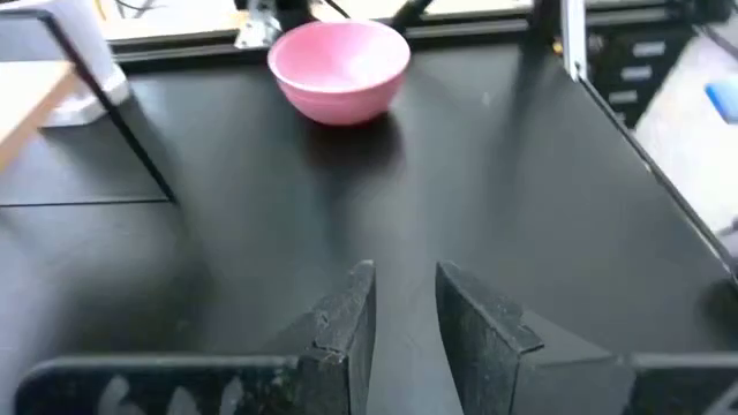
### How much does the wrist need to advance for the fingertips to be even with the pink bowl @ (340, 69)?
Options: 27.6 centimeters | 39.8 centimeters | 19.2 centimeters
39.8 centimeters

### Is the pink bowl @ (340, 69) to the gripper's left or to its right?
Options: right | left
left

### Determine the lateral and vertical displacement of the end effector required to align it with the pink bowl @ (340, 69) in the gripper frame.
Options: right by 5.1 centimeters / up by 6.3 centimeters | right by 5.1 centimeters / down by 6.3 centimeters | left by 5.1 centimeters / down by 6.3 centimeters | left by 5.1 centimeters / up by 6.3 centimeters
left by 5.1 centimeters / up by 6.3 centimeters

